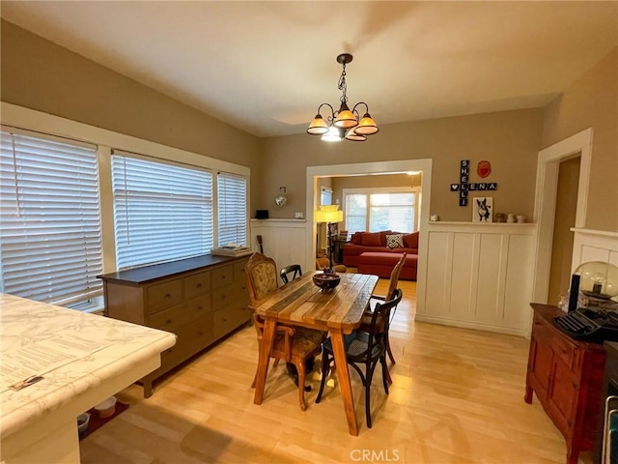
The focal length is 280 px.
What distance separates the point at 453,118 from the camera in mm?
3385

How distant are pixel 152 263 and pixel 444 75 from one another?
10.6 ft

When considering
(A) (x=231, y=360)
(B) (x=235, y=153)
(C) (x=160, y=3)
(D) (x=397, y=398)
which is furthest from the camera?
(B) (x=235, y=153)

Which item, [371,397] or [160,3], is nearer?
[160,3]

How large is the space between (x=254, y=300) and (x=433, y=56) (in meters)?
2.29

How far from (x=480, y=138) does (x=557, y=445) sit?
2932 mm

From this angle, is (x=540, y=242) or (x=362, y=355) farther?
(x=540, y=242)

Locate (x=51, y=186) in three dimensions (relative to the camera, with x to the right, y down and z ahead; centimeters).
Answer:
(-186, -33, 201)

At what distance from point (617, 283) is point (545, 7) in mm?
1676

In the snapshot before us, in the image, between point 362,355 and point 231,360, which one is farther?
point 231,360

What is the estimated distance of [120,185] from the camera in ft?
8.11

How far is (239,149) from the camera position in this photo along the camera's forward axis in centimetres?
400

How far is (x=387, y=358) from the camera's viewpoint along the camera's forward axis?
276 cm

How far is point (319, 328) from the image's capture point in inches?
71.2

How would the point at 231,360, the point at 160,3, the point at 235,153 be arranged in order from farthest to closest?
the point at 235,153 > the point at 231,360 > the point at 160,3

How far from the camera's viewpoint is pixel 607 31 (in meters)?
1.77

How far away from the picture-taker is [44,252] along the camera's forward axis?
1992 millimetres

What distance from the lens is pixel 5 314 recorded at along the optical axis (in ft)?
3.99

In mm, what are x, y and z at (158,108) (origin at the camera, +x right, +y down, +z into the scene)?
(-1497, -1227, 2766)

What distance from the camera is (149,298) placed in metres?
2.19

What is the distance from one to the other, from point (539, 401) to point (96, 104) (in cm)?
414

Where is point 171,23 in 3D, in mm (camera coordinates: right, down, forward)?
(-868, -1313, 1751)

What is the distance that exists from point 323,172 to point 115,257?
2720mm
